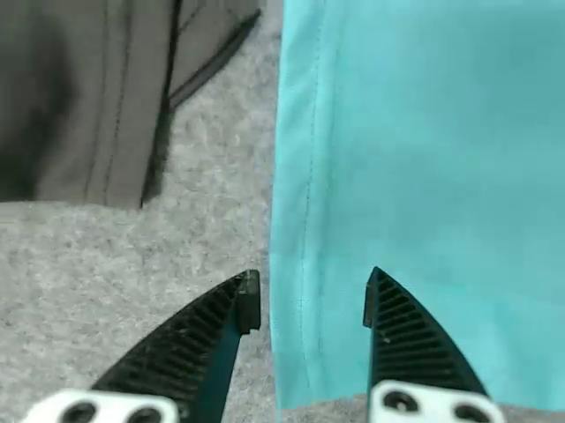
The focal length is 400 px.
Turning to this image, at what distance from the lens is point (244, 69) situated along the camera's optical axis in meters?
0.12

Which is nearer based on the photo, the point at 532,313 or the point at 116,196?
the point at 116,196

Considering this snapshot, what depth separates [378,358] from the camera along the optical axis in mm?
88

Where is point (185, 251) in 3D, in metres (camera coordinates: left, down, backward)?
(0.032, 0.016, -0.148)

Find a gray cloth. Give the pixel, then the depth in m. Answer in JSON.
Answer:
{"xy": [79, 97], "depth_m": 0.118}

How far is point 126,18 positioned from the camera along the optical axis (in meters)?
0.11

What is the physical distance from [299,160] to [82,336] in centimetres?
11.3

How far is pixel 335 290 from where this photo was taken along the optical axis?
15.1 centimetres

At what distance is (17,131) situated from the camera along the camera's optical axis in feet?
0.38

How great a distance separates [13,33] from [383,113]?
4.22 inches

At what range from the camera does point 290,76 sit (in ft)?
0.41

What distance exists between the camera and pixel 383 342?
0.306ft

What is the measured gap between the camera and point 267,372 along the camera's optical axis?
16.9 centimetres

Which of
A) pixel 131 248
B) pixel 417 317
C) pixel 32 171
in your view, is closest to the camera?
pixel 417 317

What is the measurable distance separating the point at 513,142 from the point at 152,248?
0.424ft

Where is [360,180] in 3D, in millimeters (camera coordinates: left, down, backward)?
(-30, -10, -137)

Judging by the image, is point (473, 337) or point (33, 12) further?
point (473, 337)

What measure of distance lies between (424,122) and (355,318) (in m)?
0.08
